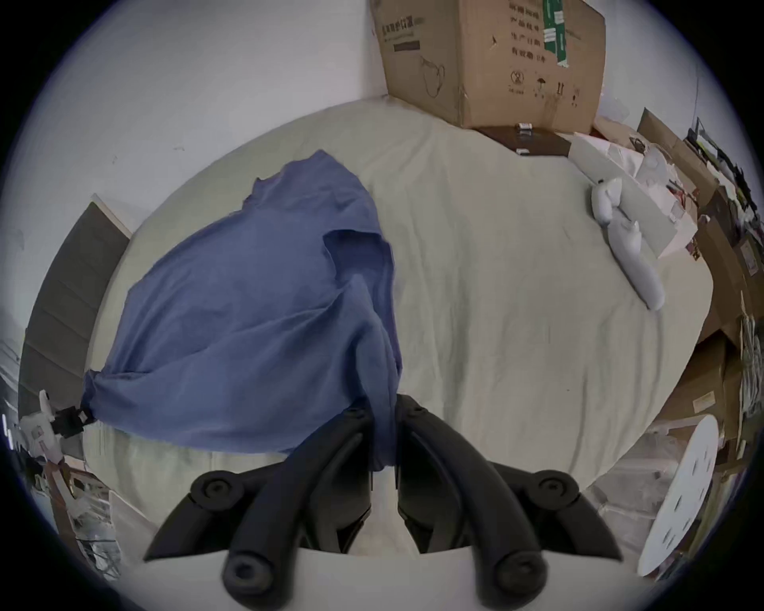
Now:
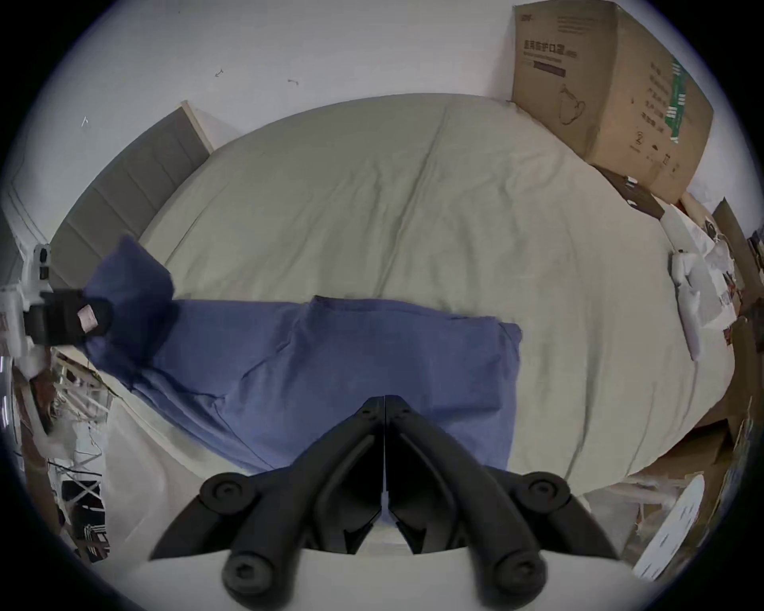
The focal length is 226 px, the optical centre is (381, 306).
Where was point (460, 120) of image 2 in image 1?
[323, 135]
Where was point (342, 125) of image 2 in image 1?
[220, 181]
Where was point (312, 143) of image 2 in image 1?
[194, 211]
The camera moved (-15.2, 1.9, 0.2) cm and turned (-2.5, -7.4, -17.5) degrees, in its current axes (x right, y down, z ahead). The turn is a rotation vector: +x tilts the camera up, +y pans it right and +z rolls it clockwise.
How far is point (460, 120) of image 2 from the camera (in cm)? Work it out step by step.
In image 1: (323, 135)
Lens distortion: too large to triangulate
Depth by eye ≈ 42.3 cm
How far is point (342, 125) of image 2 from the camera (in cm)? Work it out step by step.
In image 1: (220, 181)
Lens distortion: too large to triangulate
Depth by eye ≈ 48.5 cm
